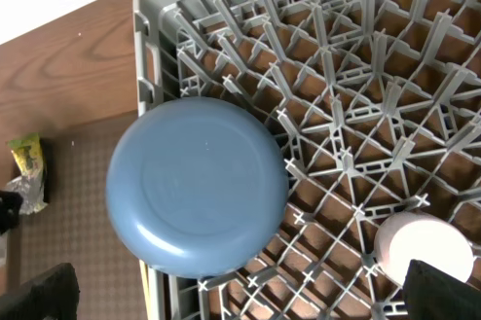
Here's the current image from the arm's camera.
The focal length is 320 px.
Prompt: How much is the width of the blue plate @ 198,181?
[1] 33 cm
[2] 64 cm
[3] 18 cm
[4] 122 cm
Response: 3

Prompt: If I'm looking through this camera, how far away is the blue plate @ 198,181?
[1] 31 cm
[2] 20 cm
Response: 1

